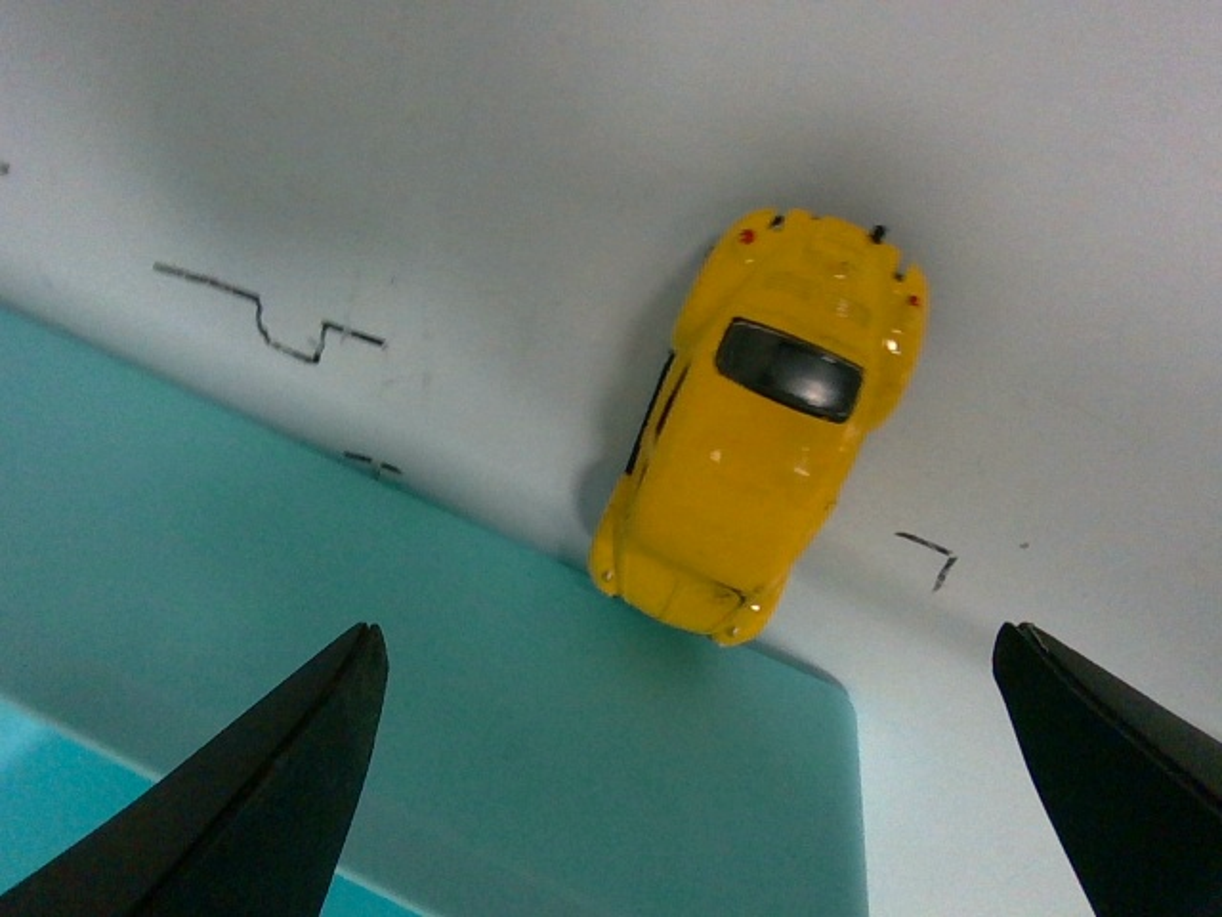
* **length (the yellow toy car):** 4 inches
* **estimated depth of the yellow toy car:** 6 inches
